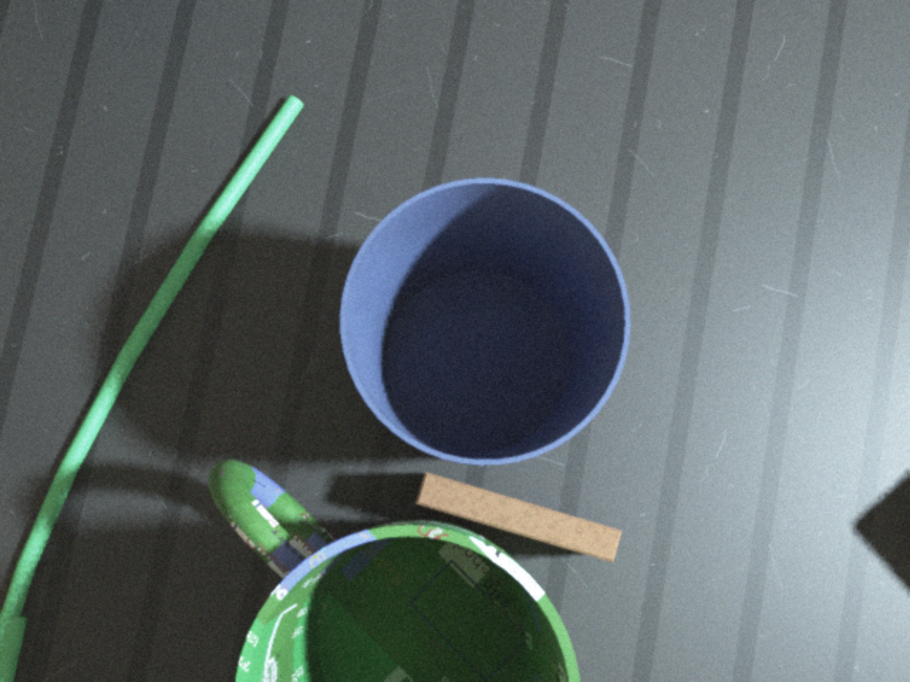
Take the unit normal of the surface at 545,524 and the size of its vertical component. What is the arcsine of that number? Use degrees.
90 degrees

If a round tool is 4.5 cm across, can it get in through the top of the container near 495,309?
yes

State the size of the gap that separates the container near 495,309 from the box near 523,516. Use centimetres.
0.7 cm

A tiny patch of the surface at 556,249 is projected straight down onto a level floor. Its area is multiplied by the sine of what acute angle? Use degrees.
2 degrees

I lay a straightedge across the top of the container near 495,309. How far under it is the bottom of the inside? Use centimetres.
10.3 cm

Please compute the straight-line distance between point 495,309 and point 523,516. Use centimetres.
8.3 cm

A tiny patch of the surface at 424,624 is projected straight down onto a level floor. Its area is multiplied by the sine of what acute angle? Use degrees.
90 degrees

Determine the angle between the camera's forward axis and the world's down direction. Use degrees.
7 degrees

